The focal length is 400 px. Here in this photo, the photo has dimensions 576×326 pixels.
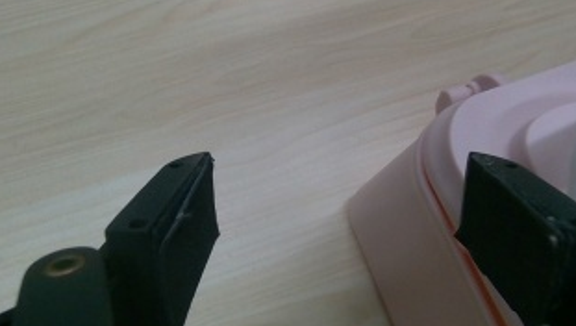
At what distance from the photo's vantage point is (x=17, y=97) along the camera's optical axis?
27.0 cm

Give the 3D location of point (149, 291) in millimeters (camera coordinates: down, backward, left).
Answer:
(23, -71, 24)

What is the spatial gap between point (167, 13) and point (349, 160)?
0.17 m

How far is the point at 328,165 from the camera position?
0.29m

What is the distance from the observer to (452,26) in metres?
0.33

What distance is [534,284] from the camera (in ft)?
0.24

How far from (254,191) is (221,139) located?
1.70 inches

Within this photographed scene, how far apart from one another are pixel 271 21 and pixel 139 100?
11.7 centimetres

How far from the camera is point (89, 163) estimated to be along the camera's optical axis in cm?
26.4

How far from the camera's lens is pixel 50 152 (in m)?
0.26

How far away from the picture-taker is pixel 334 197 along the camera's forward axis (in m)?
0.28

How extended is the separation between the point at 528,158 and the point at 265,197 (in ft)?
0.56

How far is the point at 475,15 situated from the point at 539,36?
0.06 meters

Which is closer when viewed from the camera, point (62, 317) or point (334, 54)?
point (62, 317)

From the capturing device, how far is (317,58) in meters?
0.31

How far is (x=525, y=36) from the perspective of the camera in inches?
13.49

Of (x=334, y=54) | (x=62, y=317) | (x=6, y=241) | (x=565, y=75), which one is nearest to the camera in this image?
(x=62, y=317)

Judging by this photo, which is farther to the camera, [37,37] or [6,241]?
[37,37]

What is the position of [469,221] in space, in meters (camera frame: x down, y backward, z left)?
(0.014, -0.095, -0.044)

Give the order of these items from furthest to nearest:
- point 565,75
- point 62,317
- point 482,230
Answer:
point 565,75 > point 482,230 > point 62,317

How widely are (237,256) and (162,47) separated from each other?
0.16m

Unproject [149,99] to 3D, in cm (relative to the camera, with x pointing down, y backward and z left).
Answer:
(-4.5, -28.2, 9.7)
